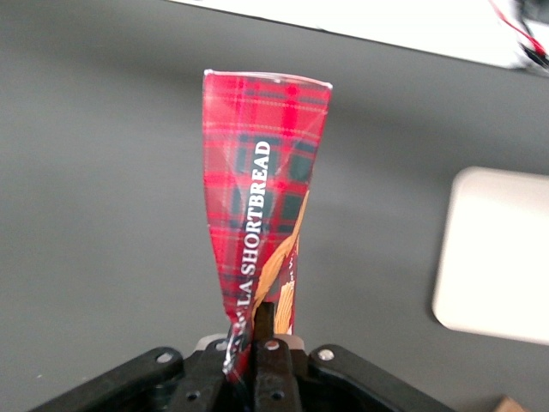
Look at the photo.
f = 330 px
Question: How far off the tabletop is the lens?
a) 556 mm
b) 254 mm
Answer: a) 556 mm

